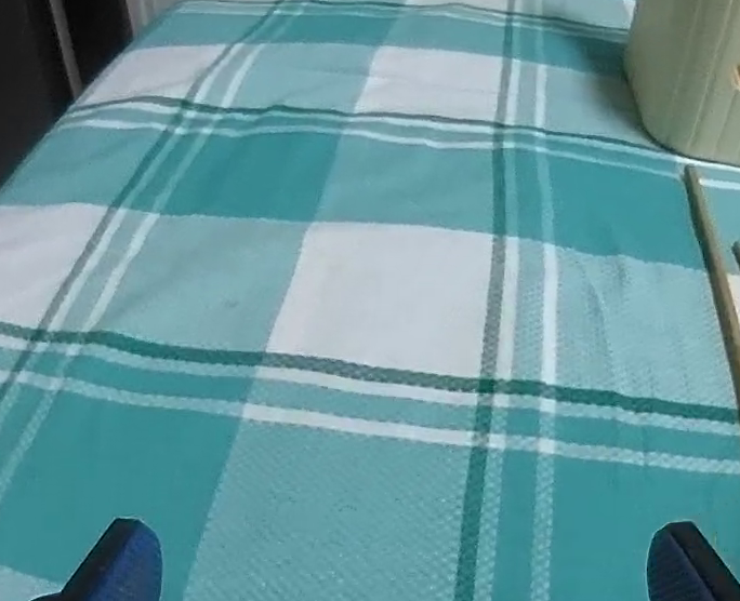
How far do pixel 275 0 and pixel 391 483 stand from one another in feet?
1.340

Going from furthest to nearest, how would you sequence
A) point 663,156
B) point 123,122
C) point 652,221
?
1. point 123,122
2. point 663,156
3. point 652,221

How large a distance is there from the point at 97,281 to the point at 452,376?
150 millimetres

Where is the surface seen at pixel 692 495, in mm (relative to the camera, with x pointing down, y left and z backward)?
(62, -104, -191)

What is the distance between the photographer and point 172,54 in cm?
40.9

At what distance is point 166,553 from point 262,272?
0.394 feet

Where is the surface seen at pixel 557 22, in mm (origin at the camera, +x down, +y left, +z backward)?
(-207, -135, -449)

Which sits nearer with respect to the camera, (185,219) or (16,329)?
(16,329)

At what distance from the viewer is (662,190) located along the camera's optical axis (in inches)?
11.96

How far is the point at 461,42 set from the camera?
1.350ft

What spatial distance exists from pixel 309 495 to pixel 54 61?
862 millimetres

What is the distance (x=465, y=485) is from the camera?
7.76 inches

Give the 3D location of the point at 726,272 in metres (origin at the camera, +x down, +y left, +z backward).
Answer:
(-0.014, -0.154, -0.261)

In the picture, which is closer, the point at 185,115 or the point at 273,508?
the point at 273,508

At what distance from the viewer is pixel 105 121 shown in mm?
353

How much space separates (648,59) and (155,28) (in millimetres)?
338

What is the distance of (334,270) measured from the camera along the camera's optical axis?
10.41 inches

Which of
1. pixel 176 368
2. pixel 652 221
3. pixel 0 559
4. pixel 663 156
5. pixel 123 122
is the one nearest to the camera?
pixel 0 559

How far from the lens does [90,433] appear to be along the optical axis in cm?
21.0

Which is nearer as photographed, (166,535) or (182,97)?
(166,535)

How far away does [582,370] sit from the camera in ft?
0.745

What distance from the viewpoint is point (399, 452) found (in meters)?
0.206

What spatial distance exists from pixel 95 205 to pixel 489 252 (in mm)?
184
